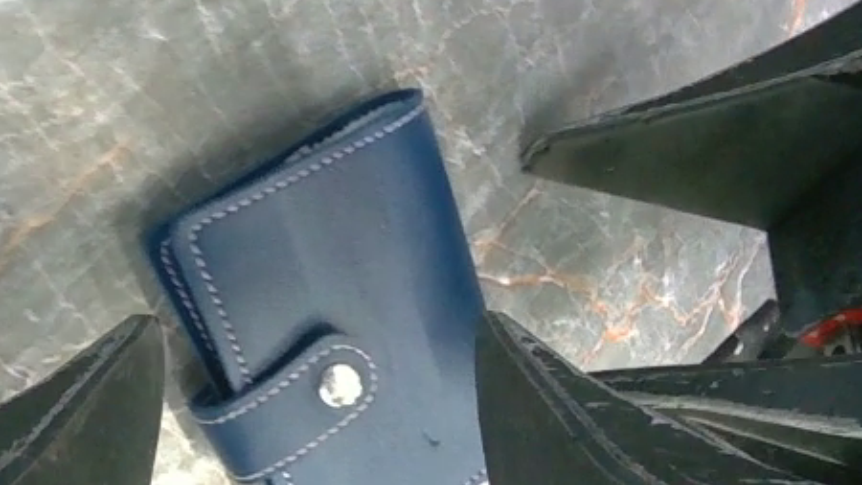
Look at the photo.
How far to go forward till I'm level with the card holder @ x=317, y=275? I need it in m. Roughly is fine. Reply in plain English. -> Along the tool axis, the card holder @ x=317, y=275 sits beyond the tool tip by 0.03 metres.
